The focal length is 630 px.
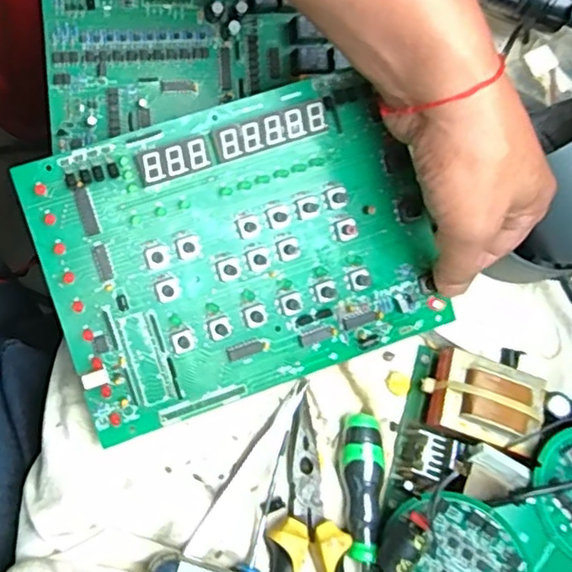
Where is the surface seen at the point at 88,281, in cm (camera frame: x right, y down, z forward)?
(-10.6, -0.2, 32.6)

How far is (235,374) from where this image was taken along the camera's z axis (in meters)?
0.36

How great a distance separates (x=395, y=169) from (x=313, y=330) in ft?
0.34

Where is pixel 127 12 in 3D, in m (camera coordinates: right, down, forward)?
(-0.096, -0.169, 0.363)

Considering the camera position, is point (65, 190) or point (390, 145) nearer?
point (65, 190)

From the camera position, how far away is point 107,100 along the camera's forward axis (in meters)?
0.36

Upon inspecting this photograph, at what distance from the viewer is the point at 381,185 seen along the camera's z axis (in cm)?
37.3

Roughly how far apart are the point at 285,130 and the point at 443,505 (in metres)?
0.22

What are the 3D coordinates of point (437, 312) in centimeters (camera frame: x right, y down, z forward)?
(8.4, 1.4, 39.0)

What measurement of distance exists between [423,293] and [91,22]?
256 mm

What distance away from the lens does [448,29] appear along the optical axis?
0.908 feet

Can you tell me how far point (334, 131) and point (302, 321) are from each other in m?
0.11

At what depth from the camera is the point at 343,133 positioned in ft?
1.18

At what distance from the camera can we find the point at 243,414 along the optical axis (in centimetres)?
37.8

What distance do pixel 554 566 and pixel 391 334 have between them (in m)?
0.14

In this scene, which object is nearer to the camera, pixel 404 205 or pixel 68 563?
pixel 68 563

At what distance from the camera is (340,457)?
395 millimetres

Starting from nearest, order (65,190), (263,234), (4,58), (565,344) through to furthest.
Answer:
(65,190) → (263,234) → (565,344) → (4,58)

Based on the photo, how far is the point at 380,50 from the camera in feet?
0.95

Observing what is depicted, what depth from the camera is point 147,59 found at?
370 millimetres

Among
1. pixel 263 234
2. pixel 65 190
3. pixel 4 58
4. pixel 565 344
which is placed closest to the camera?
pixel 65 190

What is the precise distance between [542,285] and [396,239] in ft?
0.45

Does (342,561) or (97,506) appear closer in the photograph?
(97,506)
